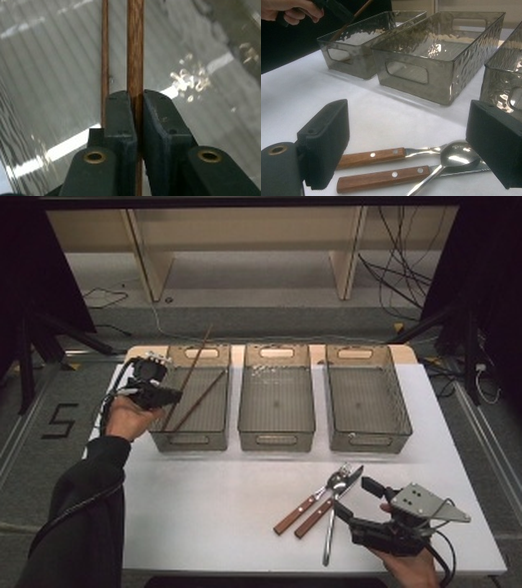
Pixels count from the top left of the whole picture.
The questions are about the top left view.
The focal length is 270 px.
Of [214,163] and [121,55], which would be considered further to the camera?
[121,55]

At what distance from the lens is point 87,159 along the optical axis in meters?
0.066

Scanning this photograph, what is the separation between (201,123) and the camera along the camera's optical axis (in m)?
0.210

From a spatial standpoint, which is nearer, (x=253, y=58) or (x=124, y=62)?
(x=253, y=58)

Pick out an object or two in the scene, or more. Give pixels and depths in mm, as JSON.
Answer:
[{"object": "held chopstick", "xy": [134, 24], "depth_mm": 85}]

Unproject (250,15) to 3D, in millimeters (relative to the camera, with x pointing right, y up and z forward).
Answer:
(69, 47, 160)

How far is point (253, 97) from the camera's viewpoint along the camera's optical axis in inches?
7.45

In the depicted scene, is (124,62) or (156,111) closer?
(156,111)

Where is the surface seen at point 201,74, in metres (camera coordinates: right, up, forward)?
(0.057, 0.019, 0.224)

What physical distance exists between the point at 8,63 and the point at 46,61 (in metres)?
0.032

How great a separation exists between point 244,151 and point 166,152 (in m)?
0.153

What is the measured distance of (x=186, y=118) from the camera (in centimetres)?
21.0

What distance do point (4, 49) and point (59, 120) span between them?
7.9 centimetres

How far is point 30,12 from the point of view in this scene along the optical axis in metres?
0.235

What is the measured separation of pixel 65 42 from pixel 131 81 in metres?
0.154

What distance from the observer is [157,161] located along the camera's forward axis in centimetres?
7.9

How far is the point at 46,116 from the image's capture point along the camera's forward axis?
0.203m

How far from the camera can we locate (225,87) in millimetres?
213
